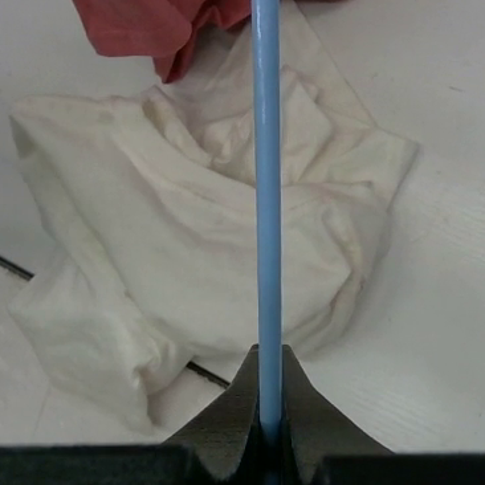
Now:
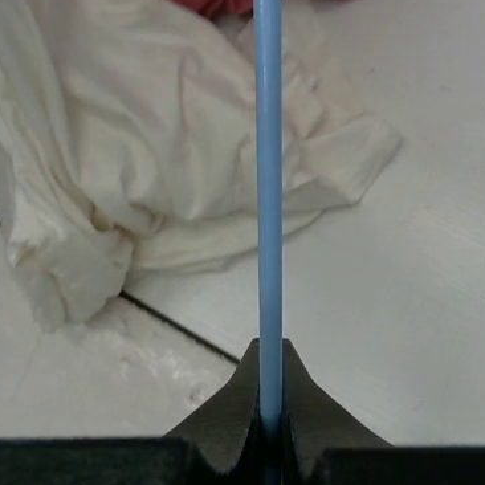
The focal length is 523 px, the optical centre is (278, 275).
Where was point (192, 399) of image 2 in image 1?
hidden
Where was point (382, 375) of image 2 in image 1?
[409, 406]
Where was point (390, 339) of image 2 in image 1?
[415, 366]
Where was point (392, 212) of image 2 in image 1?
[408, 228]
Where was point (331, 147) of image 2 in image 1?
[337, 163]
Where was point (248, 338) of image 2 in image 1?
hidden
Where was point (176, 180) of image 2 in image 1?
[173, 215]
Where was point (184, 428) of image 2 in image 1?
on the gripper
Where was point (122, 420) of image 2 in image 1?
hidden
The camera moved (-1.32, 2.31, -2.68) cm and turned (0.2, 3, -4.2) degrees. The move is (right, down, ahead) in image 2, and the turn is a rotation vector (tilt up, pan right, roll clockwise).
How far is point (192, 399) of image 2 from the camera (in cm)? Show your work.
Match in image 1: hidden, so can't triangulate
Estimated depth: about 43.7 cm
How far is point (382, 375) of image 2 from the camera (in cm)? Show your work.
Match in image 1: (409, 406)
Lens distortion: small
Without the rotation = (409, 406) rotated by (-0.2, -3, 4.2) degrees = (371, 415)
Disparity in y = 415 - 375 = 40 px
Pixels from centre = 415 - 275 = 140 px
Depth = (focal length * move down - pixels from centre * move ahead) / disparity = (523 * 2.31 - 140 * (-2.68)) / 40 = (1208.13 - (-375.2)) / 40 = 1583.33 / 40 = 39.6 cm
